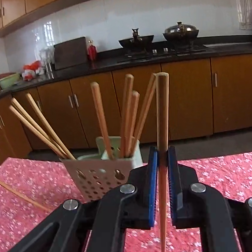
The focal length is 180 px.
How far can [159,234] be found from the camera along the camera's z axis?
0.28 m

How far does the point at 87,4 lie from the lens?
1.64 meters

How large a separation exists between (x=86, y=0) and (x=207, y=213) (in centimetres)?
205.7

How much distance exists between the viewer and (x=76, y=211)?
73mm

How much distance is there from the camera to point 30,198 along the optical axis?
1.346 feet

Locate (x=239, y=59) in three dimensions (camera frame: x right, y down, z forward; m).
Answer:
(0.837, -0.492, 1.122)

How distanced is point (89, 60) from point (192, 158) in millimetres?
1413

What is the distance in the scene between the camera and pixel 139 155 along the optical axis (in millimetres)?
300

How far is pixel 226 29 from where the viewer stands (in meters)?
1.48

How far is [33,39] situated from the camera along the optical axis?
6.288 ft

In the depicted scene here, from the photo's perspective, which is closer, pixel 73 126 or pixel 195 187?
pixel 195 187

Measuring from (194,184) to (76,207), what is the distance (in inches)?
2.14

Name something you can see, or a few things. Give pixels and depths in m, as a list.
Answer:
- holder (100, 175): 0.293 m

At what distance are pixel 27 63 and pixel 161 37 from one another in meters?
1.71

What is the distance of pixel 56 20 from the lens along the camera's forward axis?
1.77 metres

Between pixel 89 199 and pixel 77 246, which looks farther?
pixel 89 199

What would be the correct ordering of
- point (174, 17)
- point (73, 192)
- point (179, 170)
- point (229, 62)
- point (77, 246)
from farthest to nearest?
point (174, 17), point (229, 62), point (73, 192), point (179, 170), point (77, 246)

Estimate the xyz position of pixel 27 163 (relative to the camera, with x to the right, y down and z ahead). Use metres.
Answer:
(-0.345, 0.133, 0.563)
